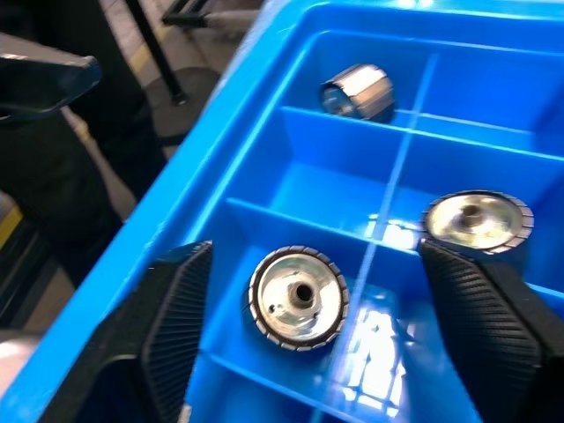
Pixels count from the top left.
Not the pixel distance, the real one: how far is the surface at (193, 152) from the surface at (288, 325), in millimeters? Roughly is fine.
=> About 72 mm.
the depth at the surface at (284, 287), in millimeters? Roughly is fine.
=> It's about 129 mm away.
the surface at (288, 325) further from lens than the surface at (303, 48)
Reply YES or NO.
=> NO
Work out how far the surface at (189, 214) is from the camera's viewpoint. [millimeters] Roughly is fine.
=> 124 mm or so.
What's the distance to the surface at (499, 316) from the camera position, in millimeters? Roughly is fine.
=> 69 mm.
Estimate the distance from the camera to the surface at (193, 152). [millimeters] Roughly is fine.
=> Looks like 131 mm.
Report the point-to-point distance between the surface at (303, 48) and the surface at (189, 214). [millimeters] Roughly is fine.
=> About 99 mm, straight-line.
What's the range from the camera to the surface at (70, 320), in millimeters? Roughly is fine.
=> Around 104 mm.
